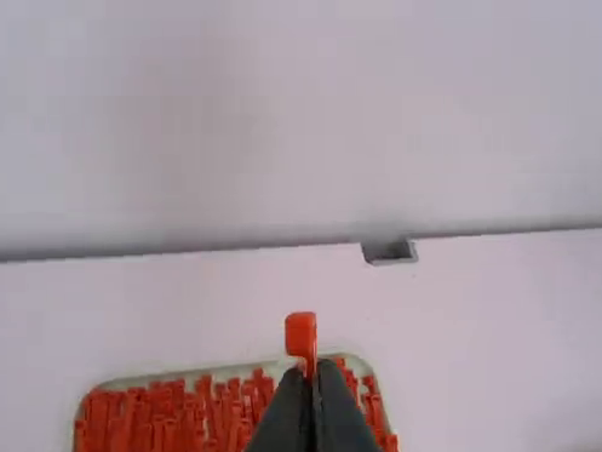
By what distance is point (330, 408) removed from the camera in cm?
7.2

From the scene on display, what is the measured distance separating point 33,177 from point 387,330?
0.363 meters

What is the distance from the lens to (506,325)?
0.519m

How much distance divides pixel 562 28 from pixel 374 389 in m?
0.352

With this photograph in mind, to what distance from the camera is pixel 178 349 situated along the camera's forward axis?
44.0 centimetres

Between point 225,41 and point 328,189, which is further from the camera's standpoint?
point 328,189

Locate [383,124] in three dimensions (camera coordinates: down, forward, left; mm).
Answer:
(-93, 431, -75)

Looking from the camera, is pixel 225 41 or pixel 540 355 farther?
pixel 540 355

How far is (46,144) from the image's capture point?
0.383 m

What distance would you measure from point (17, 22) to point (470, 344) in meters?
0.486

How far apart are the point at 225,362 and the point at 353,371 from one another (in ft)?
0.394

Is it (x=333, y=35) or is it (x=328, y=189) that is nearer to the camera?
(x=333, y=35)

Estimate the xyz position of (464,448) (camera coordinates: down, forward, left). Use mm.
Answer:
(205, 433, -150)

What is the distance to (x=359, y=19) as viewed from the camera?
343 mm

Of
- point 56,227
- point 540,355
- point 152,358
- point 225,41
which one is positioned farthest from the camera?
point 540,355

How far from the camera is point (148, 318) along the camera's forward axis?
45.2cm

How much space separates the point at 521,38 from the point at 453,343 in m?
0.301

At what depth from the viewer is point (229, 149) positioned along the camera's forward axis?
423mm

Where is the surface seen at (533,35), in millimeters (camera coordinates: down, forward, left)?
(-156, 379, -191)

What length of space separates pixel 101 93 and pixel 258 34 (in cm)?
12.7

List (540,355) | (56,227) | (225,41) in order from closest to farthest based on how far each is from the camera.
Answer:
(225,41) → (56,227) → (540,355)

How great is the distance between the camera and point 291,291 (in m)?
0.497

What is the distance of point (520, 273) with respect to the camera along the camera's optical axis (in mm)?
567
